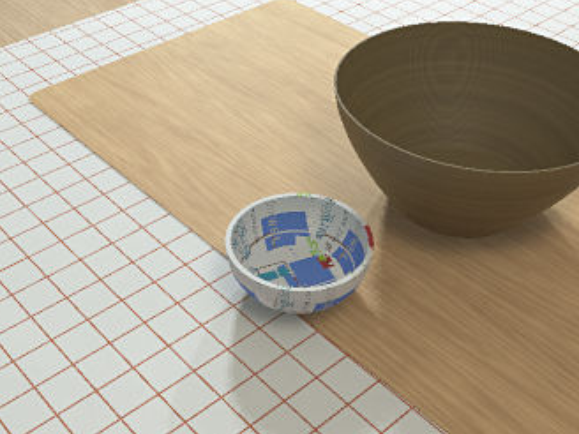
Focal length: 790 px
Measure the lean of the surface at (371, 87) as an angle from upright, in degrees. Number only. 25
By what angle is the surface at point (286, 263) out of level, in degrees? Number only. 0
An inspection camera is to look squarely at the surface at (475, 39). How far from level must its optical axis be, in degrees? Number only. 15
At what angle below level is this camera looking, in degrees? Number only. 40
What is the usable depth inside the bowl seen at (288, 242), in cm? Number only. 2.8
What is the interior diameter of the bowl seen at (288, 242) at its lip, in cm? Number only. 7.4
